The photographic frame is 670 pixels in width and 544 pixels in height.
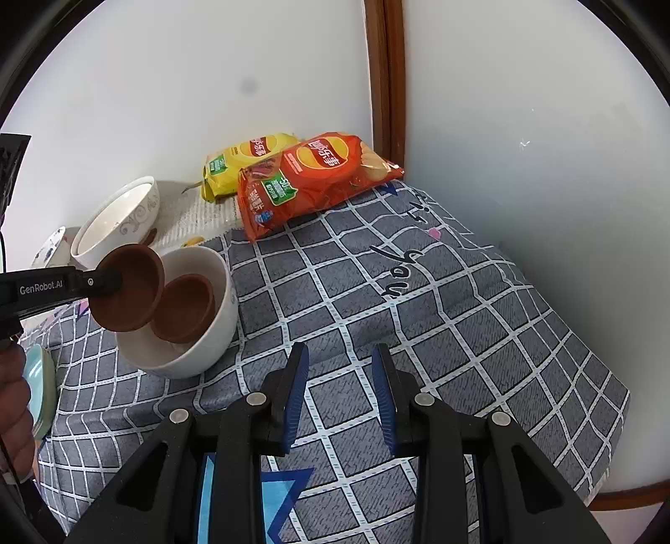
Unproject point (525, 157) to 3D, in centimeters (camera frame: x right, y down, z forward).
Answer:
(23.6, -16.2, 23.6)

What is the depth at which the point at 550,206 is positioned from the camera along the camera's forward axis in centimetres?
23.1

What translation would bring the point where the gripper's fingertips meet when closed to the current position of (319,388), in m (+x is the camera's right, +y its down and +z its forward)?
(-0.017, 0.040, 0.052)

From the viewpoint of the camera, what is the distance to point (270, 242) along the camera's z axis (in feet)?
0.93

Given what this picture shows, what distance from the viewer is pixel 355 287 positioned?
232mm

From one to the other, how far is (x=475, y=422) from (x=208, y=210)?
40.5cm

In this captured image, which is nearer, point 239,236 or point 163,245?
point 239,236

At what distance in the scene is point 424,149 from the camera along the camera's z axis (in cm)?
42.9

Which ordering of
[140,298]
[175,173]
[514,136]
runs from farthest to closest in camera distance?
[175,173] → [514,136] → [140,298]

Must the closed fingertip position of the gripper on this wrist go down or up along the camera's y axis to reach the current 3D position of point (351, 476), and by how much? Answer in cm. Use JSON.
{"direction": "down", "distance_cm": 9.3}

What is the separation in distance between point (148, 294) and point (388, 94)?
0.52 meters

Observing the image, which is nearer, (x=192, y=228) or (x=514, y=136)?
(x=514, y=136)

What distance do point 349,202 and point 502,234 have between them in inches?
9.49

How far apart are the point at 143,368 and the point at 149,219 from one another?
26.8 cm

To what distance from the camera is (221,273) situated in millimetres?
200

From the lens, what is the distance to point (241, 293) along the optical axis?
0.786 feet

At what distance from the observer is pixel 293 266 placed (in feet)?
0.81

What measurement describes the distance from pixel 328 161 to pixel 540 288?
0.34 m

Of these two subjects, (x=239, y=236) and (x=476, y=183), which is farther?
(x=476, y=183)

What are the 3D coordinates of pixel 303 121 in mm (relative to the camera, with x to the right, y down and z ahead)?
(-72, -320, 427)

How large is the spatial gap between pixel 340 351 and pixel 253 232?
0.16 metres

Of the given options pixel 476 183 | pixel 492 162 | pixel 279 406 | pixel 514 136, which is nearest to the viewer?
pixel 279 406

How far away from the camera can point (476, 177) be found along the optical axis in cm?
33.9

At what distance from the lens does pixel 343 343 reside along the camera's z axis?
190 millimetres

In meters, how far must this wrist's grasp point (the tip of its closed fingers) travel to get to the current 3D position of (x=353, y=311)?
0.07

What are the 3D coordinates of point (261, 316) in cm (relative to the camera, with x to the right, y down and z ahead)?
(-7.2, 2.9, 22.7)

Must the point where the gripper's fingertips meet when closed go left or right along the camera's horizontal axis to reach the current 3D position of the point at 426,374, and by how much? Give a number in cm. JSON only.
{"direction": "right", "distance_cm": 6.4}
